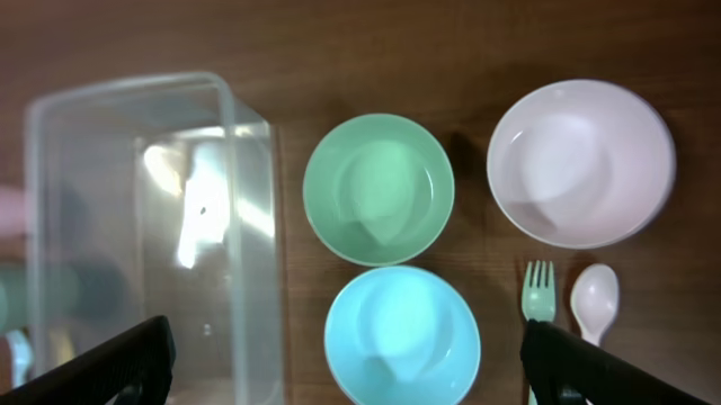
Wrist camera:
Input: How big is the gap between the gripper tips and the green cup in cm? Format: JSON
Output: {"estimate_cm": 23.5}
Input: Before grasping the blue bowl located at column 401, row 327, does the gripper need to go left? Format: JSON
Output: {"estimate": false}
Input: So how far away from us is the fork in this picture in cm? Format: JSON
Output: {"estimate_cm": 29.4}
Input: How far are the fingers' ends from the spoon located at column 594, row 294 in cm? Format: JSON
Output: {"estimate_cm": 26.1}
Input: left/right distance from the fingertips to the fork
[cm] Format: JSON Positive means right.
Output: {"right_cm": 14.6}
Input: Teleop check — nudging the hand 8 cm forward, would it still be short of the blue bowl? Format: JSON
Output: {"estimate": true}
